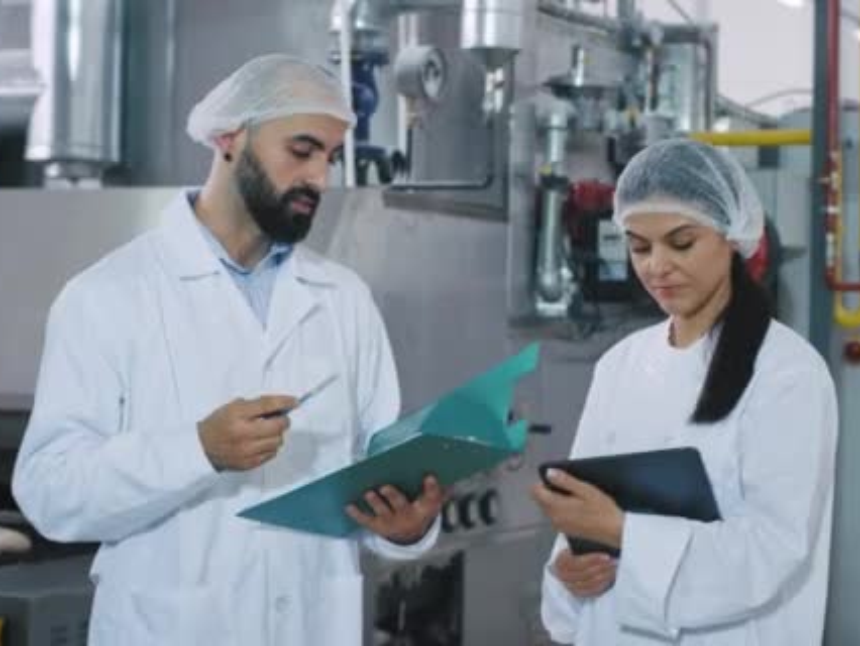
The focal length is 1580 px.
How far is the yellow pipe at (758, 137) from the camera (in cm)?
405.1
